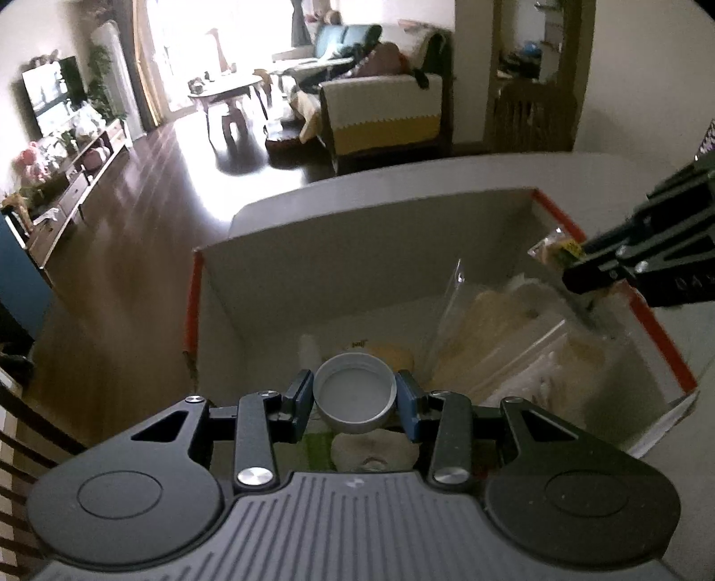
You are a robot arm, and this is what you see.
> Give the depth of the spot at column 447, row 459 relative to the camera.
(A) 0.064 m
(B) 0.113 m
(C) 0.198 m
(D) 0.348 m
A
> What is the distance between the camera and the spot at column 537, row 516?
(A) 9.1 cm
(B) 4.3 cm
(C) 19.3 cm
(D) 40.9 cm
B
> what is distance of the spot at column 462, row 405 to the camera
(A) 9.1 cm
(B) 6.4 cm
A
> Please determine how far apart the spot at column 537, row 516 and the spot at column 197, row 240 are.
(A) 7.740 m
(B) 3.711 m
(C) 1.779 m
C
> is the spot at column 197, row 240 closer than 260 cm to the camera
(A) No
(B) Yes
B
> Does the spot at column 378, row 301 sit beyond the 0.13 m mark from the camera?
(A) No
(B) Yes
B
